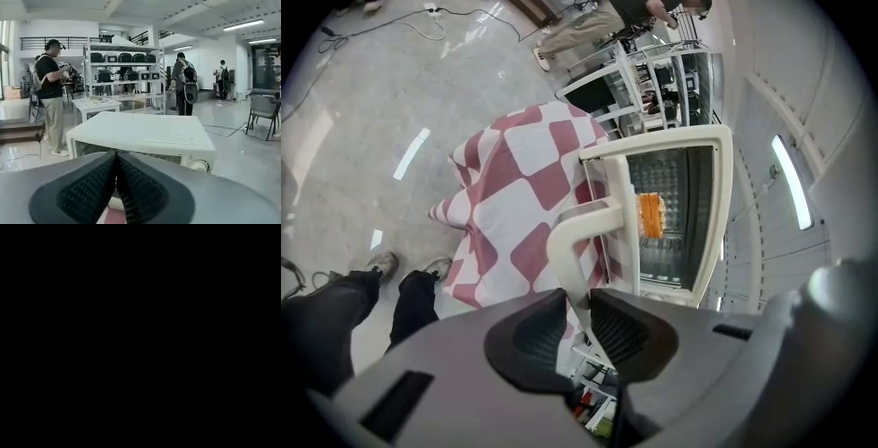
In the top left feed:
| distance camera to the spot at (243,91) | 16.5 feet |
| range to the oven at (140,133) | 1.4 feet |
| 3D dist the spot at (33,54) to the oven at (140,133) | 17.8 feet |
| camera range to the spot at (236,135) | 8.5 feet |
